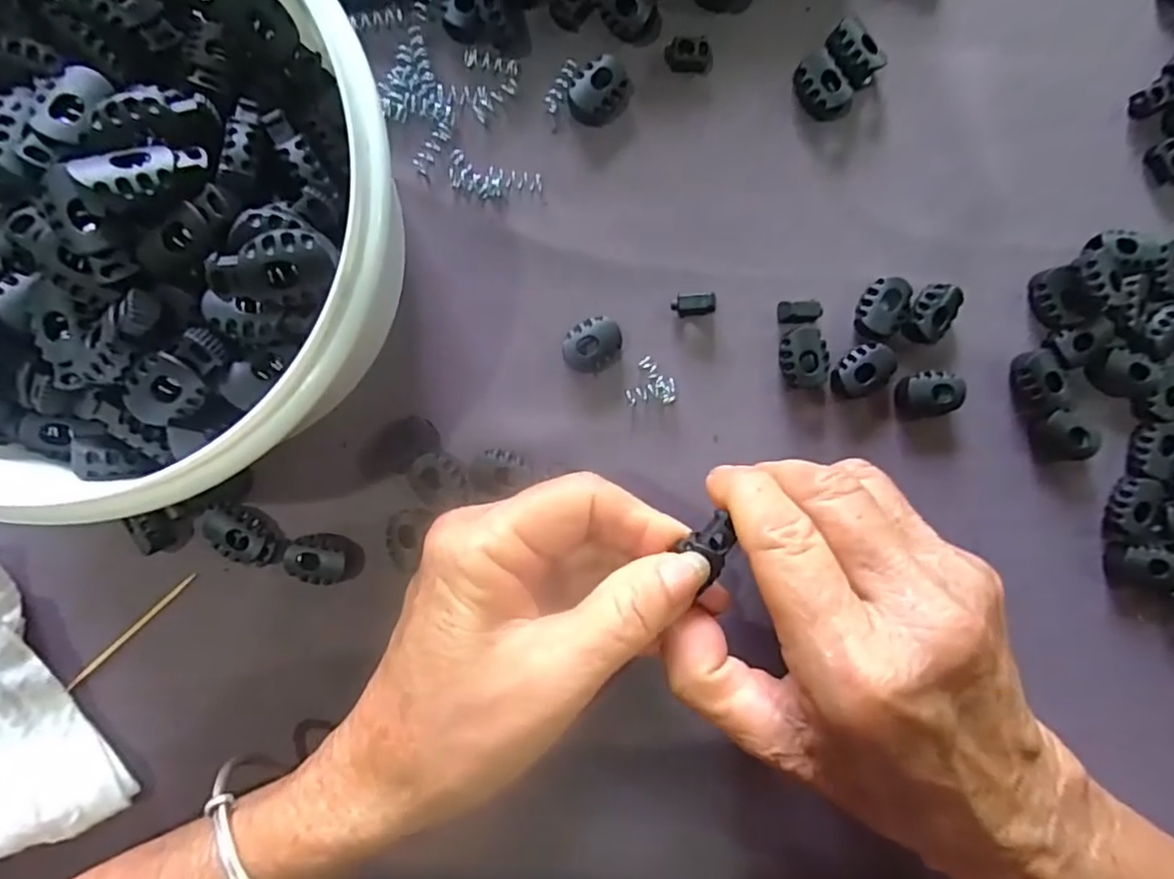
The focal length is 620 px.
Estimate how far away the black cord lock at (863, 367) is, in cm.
22.7
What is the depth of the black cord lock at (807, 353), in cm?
22.7
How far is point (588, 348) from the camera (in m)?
0.220
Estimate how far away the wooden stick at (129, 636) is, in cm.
22.4
